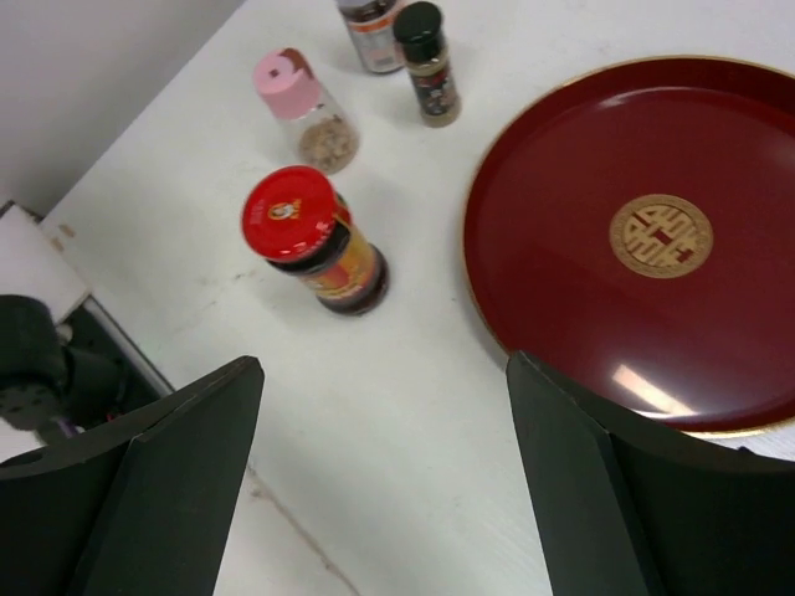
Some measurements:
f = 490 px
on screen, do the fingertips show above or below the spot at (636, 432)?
In the photo, the fingertips are above the spot at (636, 432).
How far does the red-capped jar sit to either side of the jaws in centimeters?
Close to 5.6 centimetres left.
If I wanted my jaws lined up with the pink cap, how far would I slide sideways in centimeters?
8.3 centimetres left, approximately.
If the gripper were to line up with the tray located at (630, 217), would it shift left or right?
Right, judging by the image.
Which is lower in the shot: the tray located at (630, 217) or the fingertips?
The fingertips are lower in the shot.
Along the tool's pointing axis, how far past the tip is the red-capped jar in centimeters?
14.9 centimetres.
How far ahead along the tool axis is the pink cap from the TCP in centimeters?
Looks like 30.1 centimetres.
